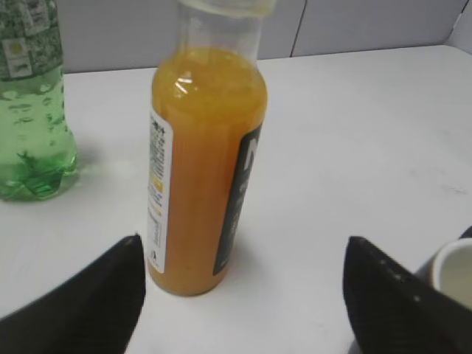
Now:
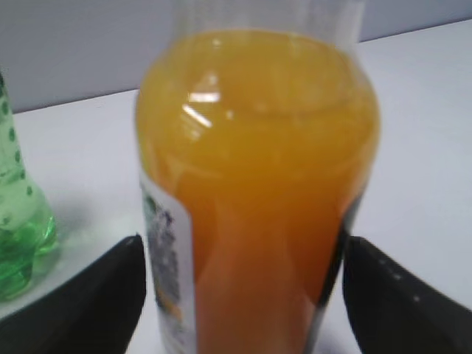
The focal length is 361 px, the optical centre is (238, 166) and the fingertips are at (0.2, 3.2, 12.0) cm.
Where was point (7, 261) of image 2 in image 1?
[45, 173]
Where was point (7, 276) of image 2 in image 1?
[43, 184]
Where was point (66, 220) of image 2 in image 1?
[83, 157]
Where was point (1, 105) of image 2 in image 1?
[59, 70]
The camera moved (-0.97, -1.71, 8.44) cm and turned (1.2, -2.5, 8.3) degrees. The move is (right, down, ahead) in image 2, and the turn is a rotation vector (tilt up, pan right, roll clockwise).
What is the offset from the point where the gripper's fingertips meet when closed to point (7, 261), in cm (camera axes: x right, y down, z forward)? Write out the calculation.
In image 1: (45, 173)
Lens distortion: small
Without the rotation = (45, 173) rotated by (-1.2, 2.5, -8.3) degrees = (68, 206)
Shift in x = 68 - 7 = 61 px
Pixels from centre = 68 - 238 = -170 px
Depth = (focal length × move right - pixels from centre × move ahead) / shift = (361 × (-0.97) - (-170) × 8.44) / 61 = (-350.17 - (-1434.8)) / 61 = 1084.63 / 61 = 17.8 cm
Right of the camera = (x - centre x) × depth / focal length = (7 - 238) × 17.8 / 361 = -11.4 cm
Down from the camera = (y - centre y) × depth / focal length = (261 - 166) × 17.8 / 361 = 4.7 cm
From the fingertips = (right, down, depth) - fingertips = (-11.4, 4.7, 17.8) - (0.2, 3.2, 12.0) = (-11.6, 1.5, 5.8) cm
Between the fingers? no
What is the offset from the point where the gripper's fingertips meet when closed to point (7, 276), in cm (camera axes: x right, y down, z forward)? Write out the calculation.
In image 1: (43, 184)
Lens distortion: small
Without the rotation = (43, 184) rotated by (-1.2, 2.5, -8.3) degrees = (68, 217)
Shift in x = 68 - 7 = 61 px
Pixels from centre = 68 - 238 = -170 px
Depth = (focal length × move right - pixels from centre × move ahead) / shift = (361 × (-0.97) - (-170) × 8.44) / 61 = (-350.17 - (-1434.8)) / 61 = 1084.63 / 61 = 17.8 cm
Right of the camera ≈ -11.3 cm
Down from the camera ≈ 5.3 cm
From the fingertips = (right, down, depth) - fingertips = (-11.3, 5.3, 17.8) - (0.2, 3.2, 12.0) = (-11.5, 2.1, 5.8) cm
Between the fingers? no
